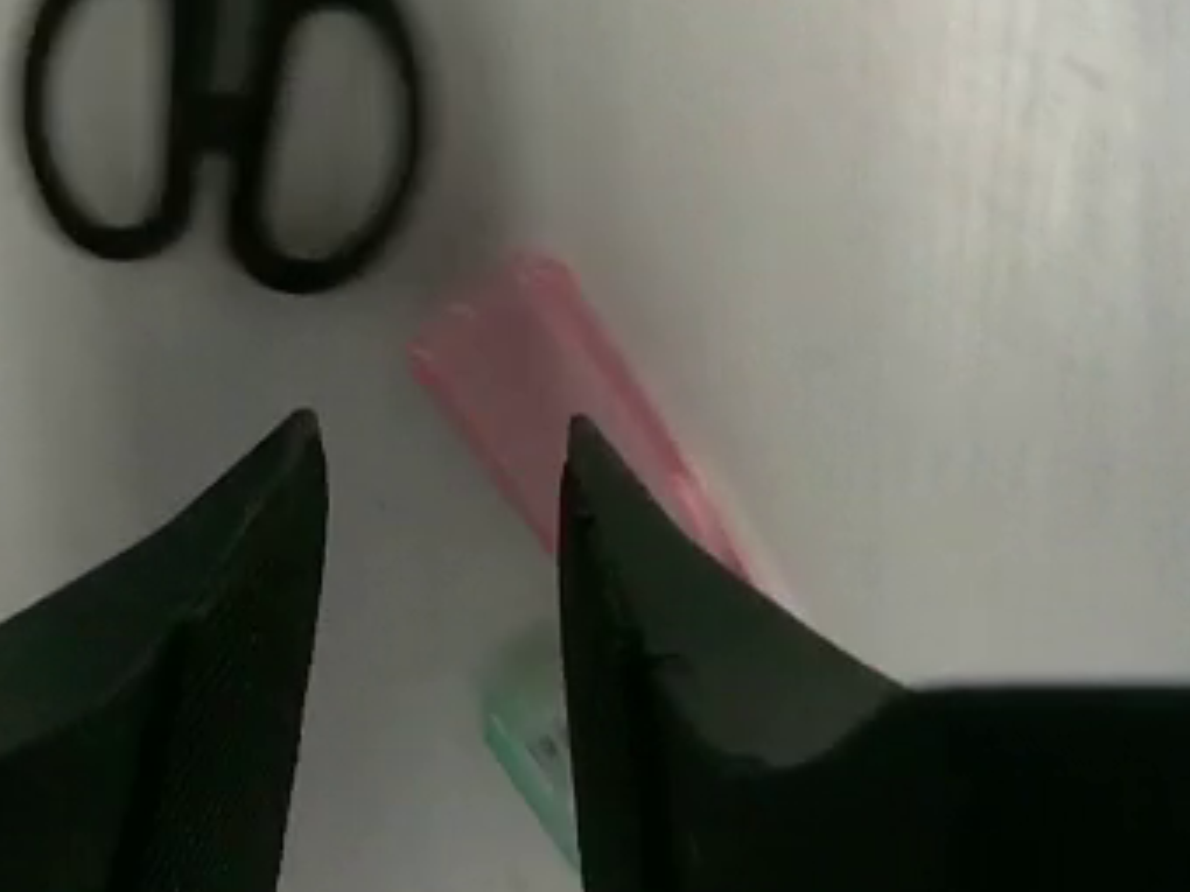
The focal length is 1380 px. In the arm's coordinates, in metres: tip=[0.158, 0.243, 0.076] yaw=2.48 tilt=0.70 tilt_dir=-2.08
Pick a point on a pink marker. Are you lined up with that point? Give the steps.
Pink marker: at (533, 372)
Spot straight below the gripper: (505, 328)
Error right in the picture ≈ 0.004 m
Error up in the picture ≈ -0.007 m
Picture right, in the arm's axes = (cos(yaw), sin(yaw)) = (cos(2.48), sin(2.48)) = (-0.789, 0.614)
Picture up, in the arm's axes = (-sin(yaw), cos(yaw)) = (-0.614, -0.789)
Move = error right × picture right + error up × picture up = 0.004 × (-0.789, 0.614) + (-0.007) × (-0.614, -0.789) = (0.001, 0.008) m
New position = tip + move = (0.158, 0.243) + (0.001, 0.008) = (0.159, 0.251) m
Length of the move = √(0.001² + 0.008²) = 0.008 m
Lined up (within 0.02 m)? 0.008 < 0.02, so yes
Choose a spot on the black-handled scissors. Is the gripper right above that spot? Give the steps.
Black-handled scissors: at (218, 85)
Spot straight below the gripper: (505, 328)
Error right in the picture ≈ -0.044 m
Error up in the picture ≈ 0.035 m
Picture right, in the arm's axes = (cos(yaw), sin(yaw)) = (cos(2.48), sin(2.48)) = (-0.789, 0.614)
Picture up, in the arm's axes = (-sin(yaw), cos(yaw)) = (-0.614, -0.789)
Move = error right × picture right + error up × picture up = -0.044 × (-0.789, 0.614) + 0.035 × (-0.614, -0.789) = (0.013, -0.055) m
New position = tip + move = (0.158, 0.243) + (0.013, -0.055) = (0.171, 0.188) m
Length of the move = √(0.013² + (-0.055)²) = 0.057 m
Lined up (within 0.02 m)? 0.057 ≥ 0.02, so no
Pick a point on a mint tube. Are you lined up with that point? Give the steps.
Mint tube: at (533, 739)
Spot straight below the gripper: (505, 328)
Error right in the picture ≈ 0.006 m
Error up in the picture ≈ -0.064 m
Picture right, in the arm's axes = (cos(yaw), sin(yaw)) = (cos(2.48), sin(2.48)) = (-0.789, 0.614)
Picture up, in the arm's axes = (-sin(yaw), cos(yaw)) = (-0.614, -0.789)
Move = error right × picture right + error up × picture up = 0.006 × (-0.789, 0.614) + (-0.064) × (-0.614, -0.789) = (0.035, 0.054) m
New position = tip + move = (0.158, 0.243) + (0.035, 0.054) = (0.193, 0.297) m
Length of the move = √(0.035² + 0.054²) = 0.064 m
Lined up (within 0.02 m)? 0.064 ≥ 0.02, so no
